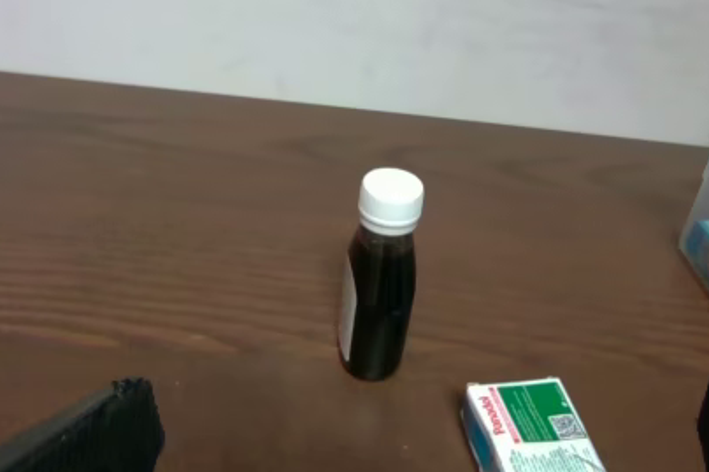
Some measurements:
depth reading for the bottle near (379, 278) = 28cm
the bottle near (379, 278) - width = 3cm
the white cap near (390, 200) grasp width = 3cm
